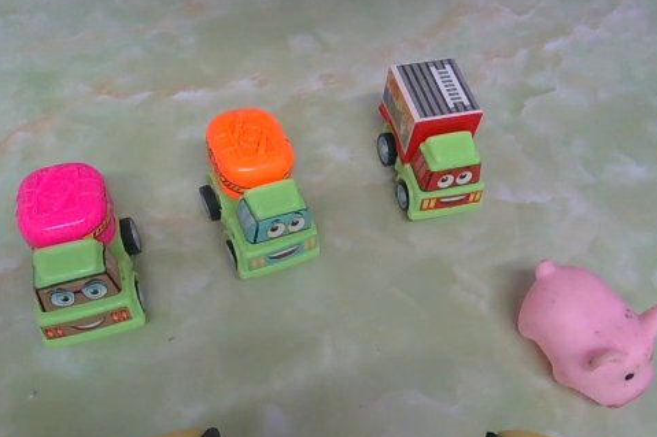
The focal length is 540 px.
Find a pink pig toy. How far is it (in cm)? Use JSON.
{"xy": [597, 344], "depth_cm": 16.1}
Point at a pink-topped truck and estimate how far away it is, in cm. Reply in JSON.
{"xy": [88, 289], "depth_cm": 15.5}
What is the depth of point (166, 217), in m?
0.20
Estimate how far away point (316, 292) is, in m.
0.19
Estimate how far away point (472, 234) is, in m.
0.21
